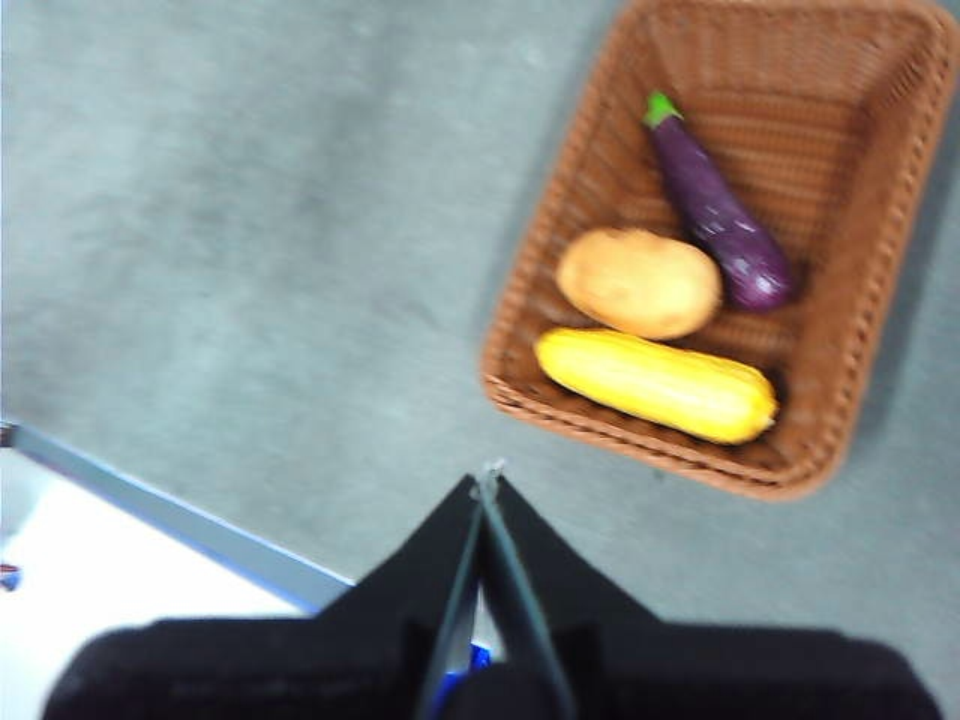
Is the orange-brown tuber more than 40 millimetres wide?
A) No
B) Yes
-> B)
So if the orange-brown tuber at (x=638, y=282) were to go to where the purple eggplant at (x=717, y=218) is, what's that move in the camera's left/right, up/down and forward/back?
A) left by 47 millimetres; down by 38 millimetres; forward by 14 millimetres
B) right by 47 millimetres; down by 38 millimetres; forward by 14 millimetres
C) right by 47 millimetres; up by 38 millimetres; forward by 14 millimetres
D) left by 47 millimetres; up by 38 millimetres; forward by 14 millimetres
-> C)
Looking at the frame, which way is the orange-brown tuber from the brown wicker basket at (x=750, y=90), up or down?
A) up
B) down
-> B)
